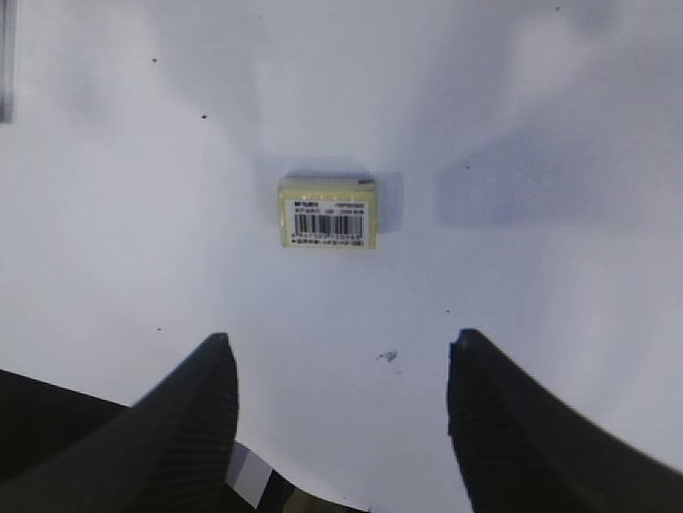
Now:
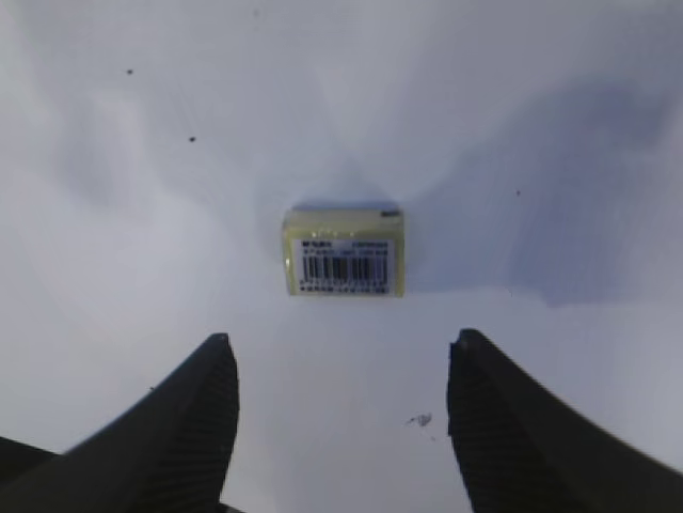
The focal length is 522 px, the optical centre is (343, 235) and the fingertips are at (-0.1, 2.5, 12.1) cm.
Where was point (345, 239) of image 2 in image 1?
[329, 201]
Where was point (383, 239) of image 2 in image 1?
[360, 201]
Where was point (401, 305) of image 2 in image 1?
[373, 252]
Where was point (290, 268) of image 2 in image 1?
[284, 224]
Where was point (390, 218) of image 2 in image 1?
[365, 185]
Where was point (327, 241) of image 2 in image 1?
[314, 201]
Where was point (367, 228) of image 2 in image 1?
[347, 193]
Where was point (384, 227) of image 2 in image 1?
[361, 192]
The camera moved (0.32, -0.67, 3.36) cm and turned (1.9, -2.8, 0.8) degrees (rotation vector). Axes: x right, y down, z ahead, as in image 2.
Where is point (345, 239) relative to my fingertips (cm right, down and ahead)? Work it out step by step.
In image 1: (329, 201)
Lens distortion: small
Without the rotation = (329, 201) rotated by (-1.9, 2.8, -0.8) degrees = (354, 218)
Disparity in y = 218 - 239 = -21 px
Pixels from centre = 218 - 235 = -17 px
Depth = (focal length * move down - pixels from centre * move ahead) / disparity = (522 * (-0.67) - (-17) * 3.36) / (-21) = (-349.74 - (-57.12)) / (-21) = -292.62 / (-21) = 13.9 cm
Right of the camera = (x - centre x) * depth / focal length = (345 - 343) * 13.9 / 522 = 0.1 cm
Down from the camera = (y - centre y) * depth / focal length = (239 - 235) * 13.9 / 522 = 0.1 cm
Offset = (right, down, depth) - fingertips = (0.1, 0.1, 13.9) - (-0.1, 2.5, 12.1) = (0.2, -2.4, 1.8) cm
Is that point where the fingertips would close? no
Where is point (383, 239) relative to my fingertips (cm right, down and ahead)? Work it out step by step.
In image 1: (360, 201)
Lens distortion: small
Without the rotation = (360, 201) rotated by (-1.9, 2.8, -0.8) degrees = (385, 218)
Disparity in y = 218 - 239 = -21 px
Pixels from centre = 218 - 235 = -17 px
Depth = (focal length * move down - pixels from centre * move ahead) / disparity = (522 * (-0.67) - (-17) * 3.36) / (-21) = (-349.74 - (-57.12)) / (-21) = -292.62 / (-21) = 13.9 cm
Right of the camera = (x - centre x) * depth / focal length = (383 - 343) * 13.9 / 522 = 1.1 cm
Down from the camera = (y - centre y) * depth / focal length = (239 - 235) * 13.9 / 522 = 0.1 cm
Offset = (right, down, depth) - fingertips = (1.1, 0.1, 13.9) - (-0.1, 2.5, 12.1) = (1.2, -2.4, 1.8) cm
Is that point where the fingertips would close? no
